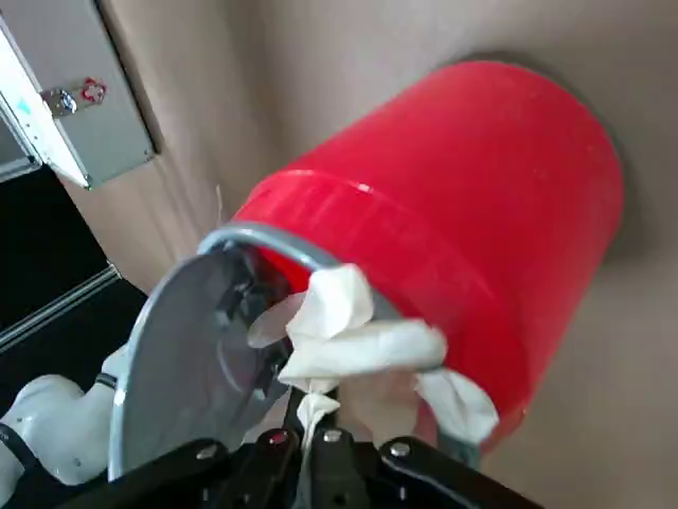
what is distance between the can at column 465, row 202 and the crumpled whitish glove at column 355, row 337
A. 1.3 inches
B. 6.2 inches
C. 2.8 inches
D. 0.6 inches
C
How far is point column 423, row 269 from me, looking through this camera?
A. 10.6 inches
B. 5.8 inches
B
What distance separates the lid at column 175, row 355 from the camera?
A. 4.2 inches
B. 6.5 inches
B
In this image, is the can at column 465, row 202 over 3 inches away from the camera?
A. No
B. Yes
B
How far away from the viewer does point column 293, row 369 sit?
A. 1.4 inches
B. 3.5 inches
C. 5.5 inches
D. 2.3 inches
C
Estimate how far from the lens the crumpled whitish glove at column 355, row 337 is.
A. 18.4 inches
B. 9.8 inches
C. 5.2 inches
C
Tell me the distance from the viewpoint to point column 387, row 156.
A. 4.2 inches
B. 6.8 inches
B
